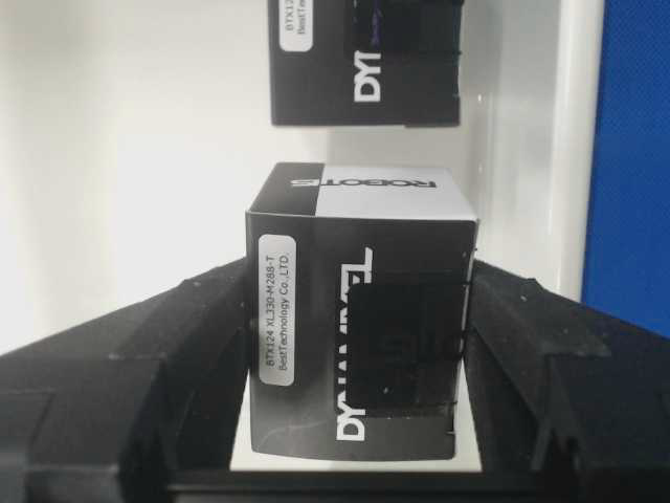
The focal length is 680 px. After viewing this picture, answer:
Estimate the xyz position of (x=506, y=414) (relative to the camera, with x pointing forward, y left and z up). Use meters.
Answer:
(0.123, -0.032, -0.028)

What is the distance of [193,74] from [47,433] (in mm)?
163

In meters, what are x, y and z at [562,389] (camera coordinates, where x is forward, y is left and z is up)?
(0.092, -0.031, -0.017)

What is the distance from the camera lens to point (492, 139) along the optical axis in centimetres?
22.1

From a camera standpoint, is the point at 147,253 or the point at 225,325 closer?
the point at 225,325

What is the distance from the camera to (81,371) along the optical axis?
8.9cm

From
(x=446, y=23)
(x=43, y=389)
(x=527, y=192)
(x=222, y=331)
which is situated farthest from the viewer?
(x=527, y=192)

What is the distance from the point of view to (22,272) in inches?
9.61

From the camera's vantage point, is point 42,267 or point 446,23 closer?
point 446,23

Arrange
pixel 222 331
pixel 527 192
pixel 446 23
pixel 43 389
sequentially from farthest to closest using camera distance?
pixel 527 192
pixel 446 23
pixel 222 331
pixel 43 389

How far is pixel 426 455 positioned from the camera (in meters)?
0.148

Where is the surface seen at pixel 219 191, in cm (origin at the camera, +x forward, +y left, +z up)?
(23.4, 3.8, 2.4)

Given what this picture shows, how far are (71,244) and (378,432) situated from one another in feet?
0.475

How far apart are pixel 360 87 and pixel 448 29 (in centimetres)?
2.4

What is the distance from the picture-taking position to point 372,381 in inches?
5.66

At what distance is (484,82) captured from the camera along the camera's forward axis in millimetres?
216

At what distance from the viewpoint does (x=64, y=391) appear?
0.084m

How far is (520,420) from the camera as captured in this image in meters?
0.121

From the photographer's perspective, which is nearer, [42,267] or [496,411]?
[496,411]

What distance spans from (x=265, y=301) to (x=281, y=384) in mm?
19

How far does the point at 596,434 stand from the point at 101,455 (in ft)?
0.194

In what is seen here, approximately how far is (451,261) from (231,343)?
46 mm

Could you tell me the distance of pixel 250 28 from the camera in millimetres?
216
